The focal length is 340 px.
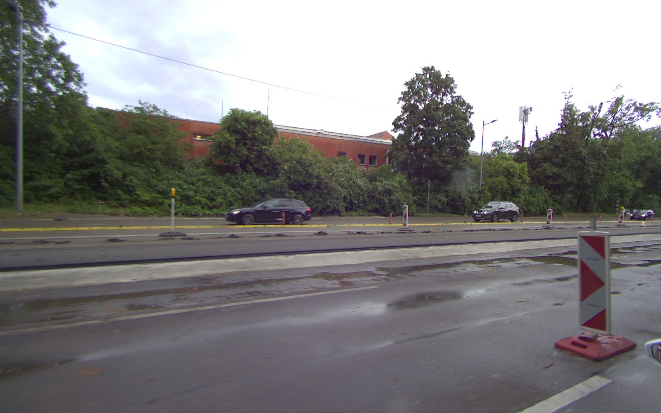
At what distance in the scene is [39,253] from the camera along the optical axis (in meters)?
7.62

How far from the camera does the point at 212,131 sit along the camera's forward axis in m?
27.4

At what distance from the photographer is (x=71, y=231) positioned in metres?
12.0

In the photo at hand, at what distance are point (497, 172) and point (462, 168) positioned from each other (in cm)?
823

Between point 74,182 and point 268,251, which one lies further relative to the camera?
point 74,182

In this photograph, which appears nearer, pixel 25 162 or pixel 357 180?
pixel 25 162

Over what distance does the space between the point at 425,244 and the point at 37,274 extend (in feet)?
34.2

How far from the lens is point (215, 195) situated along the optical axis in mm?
24306

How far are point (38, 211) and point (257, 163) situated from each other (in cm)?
1392

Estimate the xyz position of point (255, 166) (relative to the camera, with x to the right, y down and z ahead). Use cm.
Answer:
(-646, -342, 2821)

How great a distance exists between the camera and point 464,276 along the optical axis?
7.07m

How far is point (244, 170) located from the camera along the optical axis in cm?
2807

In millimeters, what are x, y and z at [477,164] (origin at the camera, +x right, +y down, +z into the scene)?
(16498, -4872, 38666)

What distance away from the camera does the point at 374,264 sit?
8262 millimetres

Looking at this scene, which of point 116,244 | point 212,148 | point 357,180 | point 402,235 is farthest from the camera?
point 357,180

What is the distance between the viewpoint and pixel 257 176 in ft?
88.4

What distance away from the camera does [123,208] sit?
2038 cm

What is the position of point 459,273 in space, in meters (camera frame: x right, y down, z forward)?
(2.75, 1.35, 7.35)

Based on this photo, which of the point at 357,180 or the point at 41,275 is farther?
the point at 357,180

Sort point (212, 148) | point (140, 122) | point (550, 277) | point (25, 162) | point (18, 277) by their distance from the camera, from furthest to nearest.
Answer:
point (212, 148) > point (140, 122) > point (25, 162) > point (18, 277) > point (550, 277)

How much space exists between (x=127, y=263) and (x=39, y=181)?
1655 centimetres

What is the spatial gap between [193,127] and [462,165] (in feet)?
83.2

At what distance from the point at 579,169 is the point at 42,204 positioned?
5277 centimetres
